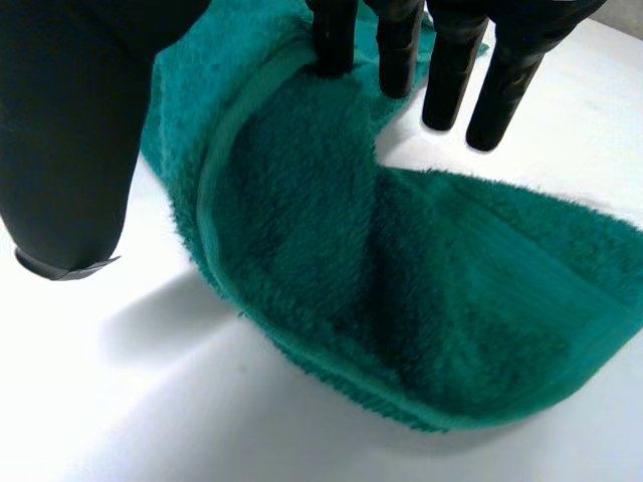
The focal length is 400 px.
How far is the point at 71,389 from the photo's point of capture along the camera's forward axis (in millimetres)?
146

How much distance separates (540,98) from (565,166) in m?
0.100

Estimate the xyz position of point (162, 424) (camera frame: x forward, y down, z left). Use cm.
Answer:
(14.1, 6.7, 5.6)

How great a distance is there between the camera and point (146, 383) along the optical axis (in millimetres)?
149

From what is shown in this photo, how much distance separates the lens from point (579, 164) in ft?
0.889

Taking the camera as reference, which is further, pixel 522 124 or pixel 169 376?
pixel 522 124

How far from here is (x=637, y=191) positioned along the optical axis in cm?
26.1

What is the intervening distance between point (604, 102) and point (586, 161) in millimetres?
126

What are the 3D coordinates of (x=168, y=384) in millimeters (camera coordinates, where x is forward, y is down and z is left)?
(149, 56, 57)

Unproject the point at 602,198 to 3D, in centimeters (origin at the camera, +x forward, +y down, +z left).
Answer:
(24.7, -2.5, -17.9)

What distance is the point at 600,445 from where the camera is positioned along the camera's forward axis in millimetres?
147

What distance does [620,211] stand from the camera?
0.789 ft

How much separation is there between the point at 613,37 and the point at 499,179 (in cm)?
47.6

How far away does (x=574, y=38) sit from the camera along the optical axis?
0.487m

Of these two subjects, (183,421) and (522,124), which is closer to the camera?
(183,421)

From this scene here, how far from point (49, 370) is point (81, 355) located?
1.1 cm

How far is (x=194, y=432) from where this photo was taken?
5.54 inches

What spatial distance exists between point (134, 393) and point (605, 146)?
34.8cm

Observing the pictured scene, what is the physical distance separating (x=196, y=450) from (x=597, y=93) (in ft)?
1.427

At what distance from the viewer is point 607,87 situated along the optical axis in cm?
38.4
